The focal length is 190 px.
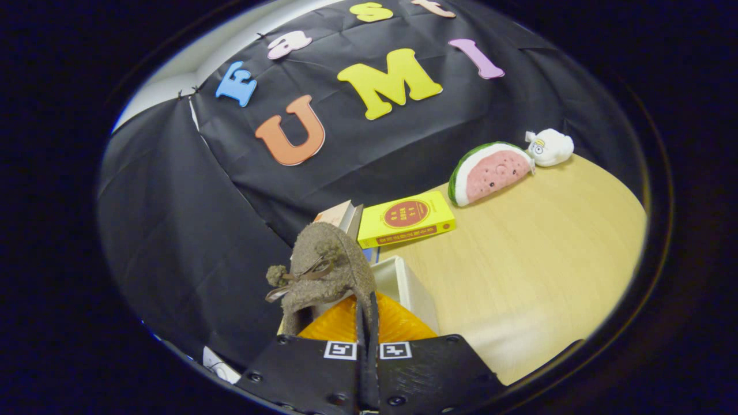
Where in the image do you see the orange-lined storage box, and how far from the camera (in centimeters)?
[403,288], 20.1 centimeters

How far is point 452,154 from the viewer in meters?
0.727

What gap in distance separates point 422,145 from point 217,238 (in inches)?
42.91

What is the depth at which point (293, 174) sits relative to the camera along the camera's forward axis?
816 mm

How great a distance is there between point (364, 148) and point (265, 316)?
3.592ft

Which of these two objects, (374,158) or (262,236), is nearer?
(374,158)

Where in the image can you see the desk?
(536, 259)

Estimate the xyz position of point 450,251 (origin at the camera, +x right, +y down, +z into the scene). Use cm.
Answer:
(17.8, 11.1, 40.4)

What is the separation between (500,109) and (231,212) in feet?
4.788

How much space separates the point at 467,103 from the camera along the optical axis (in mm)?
600

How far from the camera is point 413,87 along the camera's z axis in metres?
0.595

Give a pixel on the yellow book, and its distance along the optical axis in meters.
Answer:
(406, 219), 0.502 meters

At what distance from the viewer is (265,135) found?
2.361 feet

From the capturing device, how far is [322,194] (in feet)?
2.818

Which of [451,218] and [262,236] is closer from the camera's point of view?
[451,218]

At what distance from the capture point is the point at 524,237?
0.310 meters

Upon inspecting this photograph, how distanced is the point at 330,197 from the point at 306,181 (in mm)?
147

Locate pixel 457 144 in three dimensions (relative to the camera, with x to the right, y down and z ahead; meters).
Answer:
(0.361, -0.324, 0.705)

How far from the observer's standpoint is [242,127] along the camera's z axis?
685 mm

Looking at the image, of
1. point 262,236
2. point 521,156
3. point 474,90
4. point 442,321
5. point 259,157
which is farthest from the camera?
point 262,236
